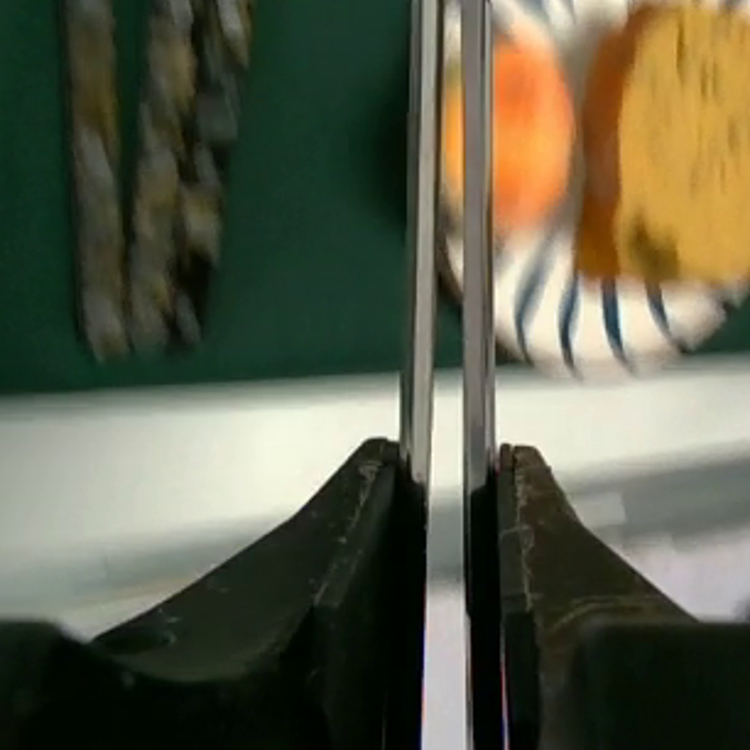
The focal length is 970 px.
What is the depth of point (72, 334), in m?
0.285
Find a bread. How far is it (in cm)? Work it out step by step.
Pixel: (704, 128)
Edge pixels: (704, 280), (710, 8)
Size in pixels = sqrt((710 - 704)^2 + (280 - 8)^2) = 272 px
Actual size: about 9.6 cm
Distance = focal length * actual size / size in pixels = 970 * 9.6 / 272 = 34.2 cm
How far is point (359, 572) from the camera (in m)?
0.102
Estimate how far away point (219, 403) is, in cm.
32.8
